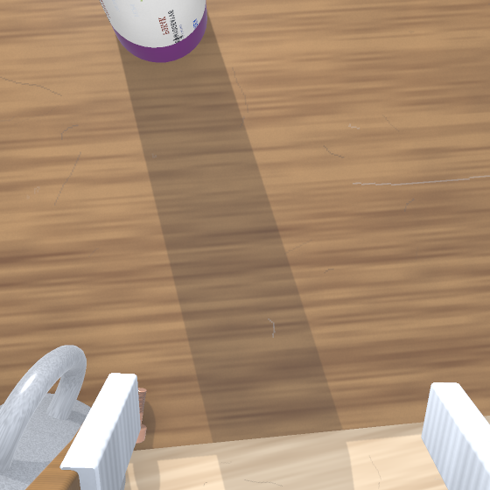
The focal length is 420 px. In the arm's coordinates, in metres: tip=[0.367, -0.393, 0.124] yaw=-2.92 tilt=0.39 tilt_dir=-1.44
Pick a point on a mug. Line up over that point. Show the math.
Mug: at (46, 418)
Going straight down, the gripper lands at: (257, 342)
Offset right in the image ≈ -0.093 m
Offset up in the image ≈ -0.029 m
Image right, in the arm's axes = (cos(yaw), sin(yaw)) = (cos(-2.92), sin(-2.92)) = (-0.976, -0.220)
Image up, in the arm's axes = (-sin(yaw), cos(yaw)) = (0.220, -0.976)
Move = offset right × image right + offset up × image up = -0.093 × (-0.976, -0.220) + (-0.029) × (0.220, -0.976) = (0.084, 0.049) m
Goal = tip + move = (0.367, -0.393) + (0.084, 0.049) = (0.451, -0.344) m
Distance to move = √(0.084² + 0.049²) = 0.097 m
Lined up already (within 0.02 m)? 0.097 ≥ 0.02, so no
